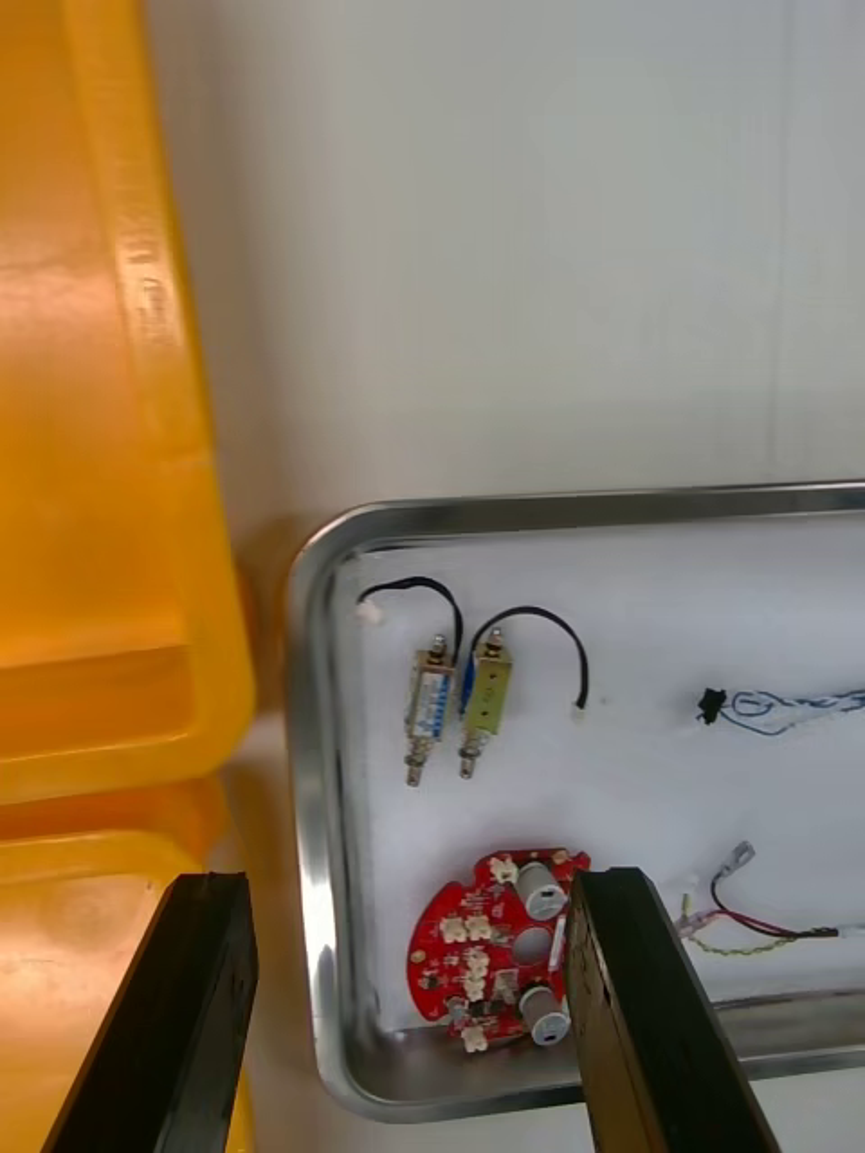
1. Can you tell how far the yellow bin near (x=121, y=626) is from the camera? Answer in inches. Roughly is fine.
~10 inches
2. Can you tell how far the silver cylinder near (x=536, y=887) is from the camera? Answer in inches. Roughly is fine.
~11 inches
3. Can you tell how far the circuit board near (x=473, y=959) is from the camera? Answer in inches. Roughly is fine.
~11 inches
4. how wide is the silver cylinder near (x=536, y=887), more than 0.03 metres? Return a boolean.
false
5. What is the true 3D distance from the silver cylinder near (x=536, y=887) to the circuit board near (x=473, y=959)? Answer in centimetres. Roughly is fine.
~5 centimetres
